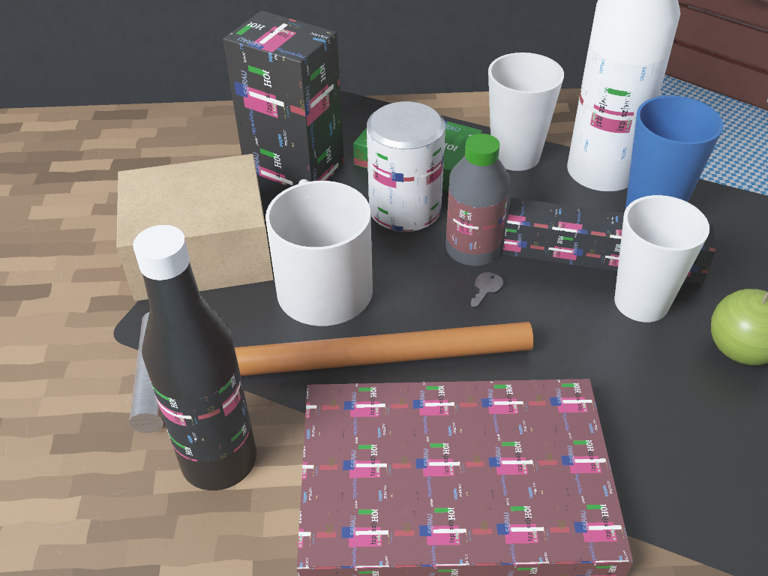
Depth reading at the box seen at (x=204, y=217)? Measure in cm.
~75.4 cm.

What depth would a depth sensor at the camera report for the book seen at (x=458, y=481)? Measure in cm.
~61.5 cm.

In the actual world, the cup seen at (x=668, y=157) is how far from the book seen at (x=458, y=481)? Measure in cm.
~36.4 cm.

